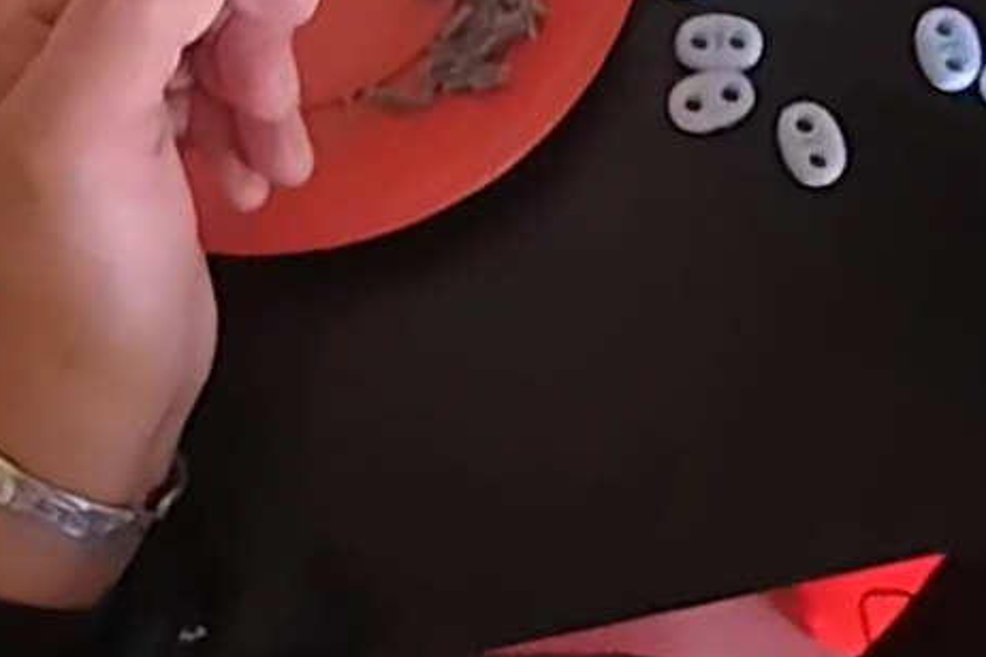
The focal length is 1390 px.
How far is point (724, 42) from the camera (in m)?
0.374
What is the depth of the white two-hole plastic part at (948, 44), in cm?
37.4
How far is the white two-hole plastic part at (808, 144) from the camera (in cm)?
36.9
